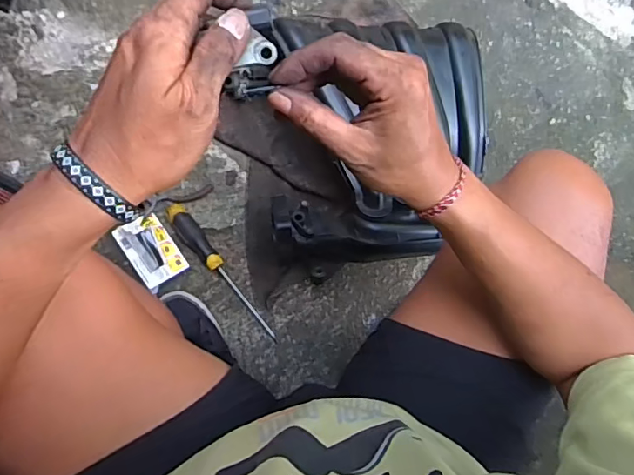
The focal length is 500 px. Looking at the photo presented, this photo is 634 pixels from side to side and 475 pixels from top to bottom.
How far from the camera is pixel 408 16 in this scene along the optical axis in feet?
2.807

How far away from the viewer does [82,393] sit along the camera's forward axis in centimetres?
38.9

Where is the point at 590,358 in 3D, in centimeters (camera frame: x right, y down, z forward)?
(21.7, 9.7, 37.8)

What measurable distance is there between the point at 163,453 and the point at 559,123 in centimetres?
83.0

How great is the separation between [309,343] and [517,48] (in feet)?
2.120

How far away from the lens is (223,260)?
0.793m

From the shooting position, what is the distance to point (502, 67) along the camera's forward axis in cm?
88.0

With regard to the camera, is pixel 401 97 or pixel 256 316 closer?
pixel 401 97

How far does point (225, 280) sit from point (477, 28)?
62.4 cm

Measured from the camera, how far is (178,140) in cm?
27.8

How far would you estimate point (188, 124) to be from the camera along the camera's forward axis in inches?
10.80

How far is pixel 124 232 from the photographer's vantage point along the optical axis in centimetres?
77.1

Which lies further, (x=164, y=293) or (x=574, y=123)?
(x=574, y=123)

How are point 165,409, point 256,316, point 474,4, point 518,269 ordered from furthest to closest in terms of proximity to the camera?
point 474,4
point 256,316
point 165,409
point 518,269

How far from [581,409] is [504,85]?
26.67 inches

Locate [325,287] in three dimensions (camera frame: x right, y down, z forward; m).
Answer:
(0.015, 0.080, 0.812)

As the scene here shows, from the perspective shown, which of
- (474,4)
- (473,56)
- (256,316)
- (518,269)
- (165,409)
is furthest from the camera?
(474,4)

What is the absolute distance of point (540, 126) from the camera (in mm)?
891

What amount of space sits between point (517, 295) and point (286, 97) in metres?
0.226

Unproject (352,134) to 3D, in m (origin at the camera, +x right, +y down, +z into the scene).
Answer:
(0.022, -0.064, 0.312)

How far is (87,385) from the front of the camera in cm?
39.1

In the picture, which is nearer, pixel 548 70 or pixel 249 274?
pixel 249 274

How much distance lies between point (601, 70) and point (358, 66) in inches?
33.07
